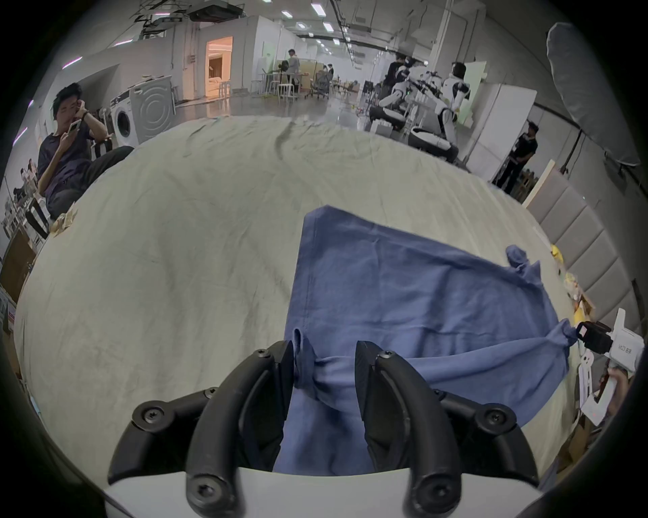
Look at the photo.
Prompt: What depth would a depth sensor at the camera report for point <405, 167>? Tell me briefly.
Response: About 482 mm.

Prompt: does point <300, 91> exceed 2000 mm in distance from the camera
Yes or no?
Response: yes

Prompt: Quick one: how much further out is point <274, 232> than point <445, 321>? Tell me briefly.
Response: Something like 49 mm.

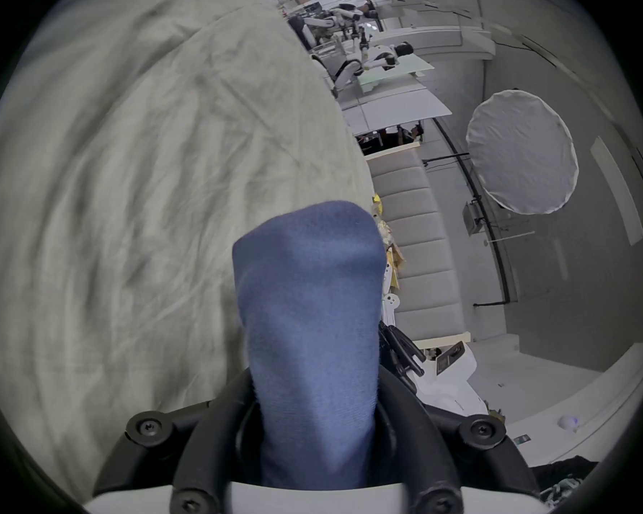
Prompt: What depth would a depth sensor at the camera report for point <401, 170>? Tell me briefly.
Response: About 1104 mm.

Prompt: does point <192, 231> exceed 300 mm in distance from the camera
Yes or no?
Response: no

